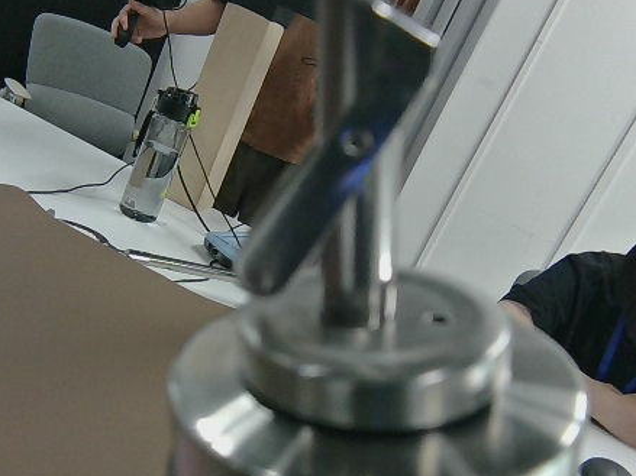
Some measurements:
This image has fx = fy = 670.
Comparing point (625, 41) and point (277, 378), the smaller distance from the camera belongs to point (277, 378).
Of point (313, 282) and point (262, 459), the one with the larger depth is point (313, 282).
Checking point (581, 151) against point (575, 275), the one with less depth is point (575, 275).
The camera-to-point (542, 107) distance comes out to 7.9 ft.
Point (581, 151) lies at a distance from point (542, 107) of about 0.7 ft.
